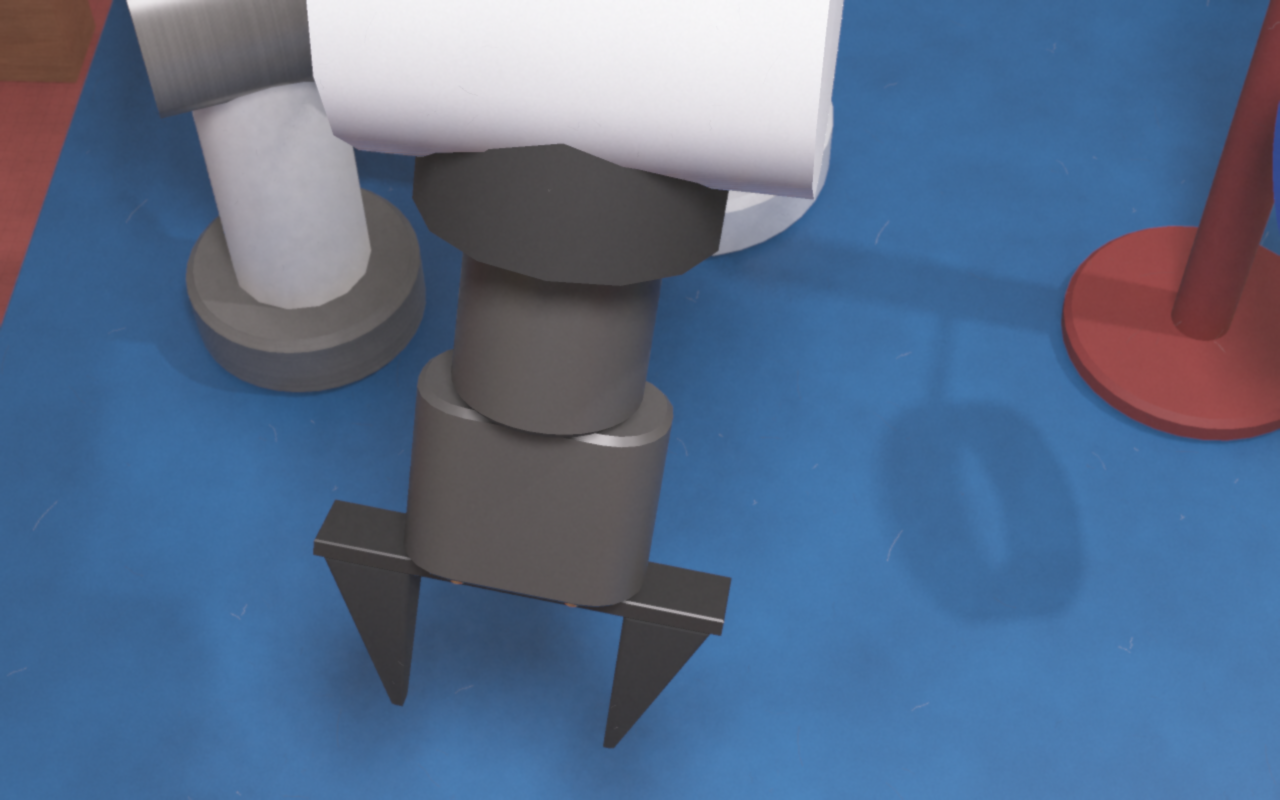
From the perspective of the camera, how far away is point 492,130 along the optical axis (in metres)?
0.45

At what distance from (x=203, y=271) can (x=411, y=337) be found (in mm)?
96

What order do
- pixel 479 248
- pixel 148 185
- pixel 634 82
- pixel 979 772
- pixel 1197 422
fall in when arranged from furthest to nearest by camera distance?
pixel 148 185
pixel 1197 422
pixel 979 772
pixel 479 248
pixel 634 82

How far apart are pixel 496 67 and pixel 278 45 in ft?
0.98

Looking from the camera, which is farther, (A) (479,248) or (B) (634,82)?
(A) (479,248)

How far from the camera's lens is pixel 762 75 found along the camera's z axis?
0.42 meters

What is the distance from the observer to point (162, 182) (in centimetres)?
92.8

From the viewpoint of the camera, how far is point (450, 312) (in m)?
0.87

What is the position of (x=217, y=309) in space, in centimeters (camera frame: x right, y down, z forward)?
(-18.5, -4.0, 82.9)

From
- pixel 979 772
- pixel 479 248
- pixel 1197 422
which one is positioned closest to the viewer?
pixel 479 248

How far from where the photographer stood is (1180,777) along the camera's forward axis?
0.72m

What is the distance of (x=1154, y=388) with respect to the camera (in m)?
0.82

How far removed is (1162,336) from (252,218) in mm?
399

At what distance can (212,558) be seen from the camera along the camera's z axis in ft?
2.59

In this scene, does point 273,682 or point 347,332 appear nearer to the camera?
point 273,682

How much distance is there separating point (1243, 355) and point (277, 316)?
0.42 m

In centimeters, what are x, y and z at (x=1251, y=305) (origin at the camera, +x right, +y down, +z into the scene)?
(27.5, -4.2, 85.2)

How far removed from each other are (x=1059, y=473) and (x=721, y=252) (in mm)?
190

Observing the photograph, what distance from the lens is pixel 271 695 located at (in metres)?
0.75

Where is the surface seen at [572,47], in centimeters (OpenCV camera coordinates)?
(-1.5, -7.9, 42.4)

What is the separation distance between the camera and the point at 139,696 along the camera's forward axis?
0.75 metres

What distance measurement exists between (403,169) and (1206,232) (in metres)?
0.38

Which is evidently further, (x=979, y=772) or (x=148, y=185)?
(x=148, y=185)
